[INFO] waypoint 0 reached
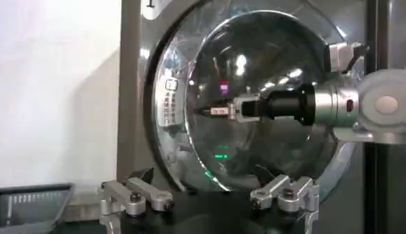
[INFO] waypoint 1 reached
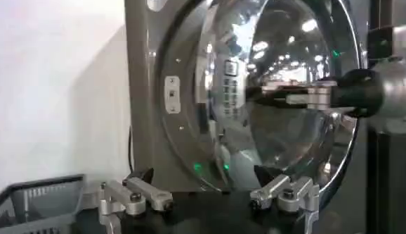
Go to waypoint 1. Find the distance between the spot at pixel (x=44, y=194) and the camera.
About 91.6 centimetres.
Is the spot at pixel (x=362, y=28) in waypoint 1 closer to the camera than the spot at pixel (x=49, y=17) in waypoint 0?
Yes.
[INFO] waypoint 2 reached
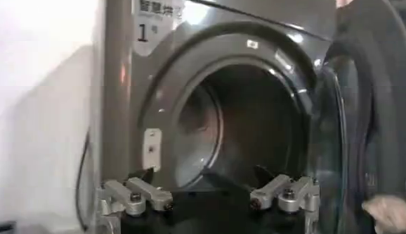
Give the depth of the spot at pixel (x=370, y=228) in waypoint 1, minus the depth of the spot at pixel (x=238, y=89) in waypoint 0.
16.7 centimetres.
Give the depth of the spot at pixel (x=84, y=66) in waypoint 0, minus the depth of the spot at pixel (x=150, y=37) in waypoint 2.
71.1 centimetres.
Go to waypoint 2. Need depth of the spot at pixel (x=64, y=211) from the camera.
About 99.8 centimetres.
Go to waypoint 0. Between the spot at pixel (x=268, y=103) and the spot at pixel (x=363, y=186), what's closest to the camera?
The spot at pixel (x=268, y=103).
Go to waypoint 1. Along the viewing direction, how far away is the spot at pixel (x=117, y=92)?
About 118.4 centimetres.
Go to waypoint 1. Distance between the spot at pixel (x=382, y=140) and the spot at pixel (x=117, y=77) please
About 112.4 centimetres.
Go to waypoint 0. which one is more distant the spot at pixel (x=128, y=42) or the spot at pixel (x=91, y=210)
The spot at pixel (x=91, y=210).
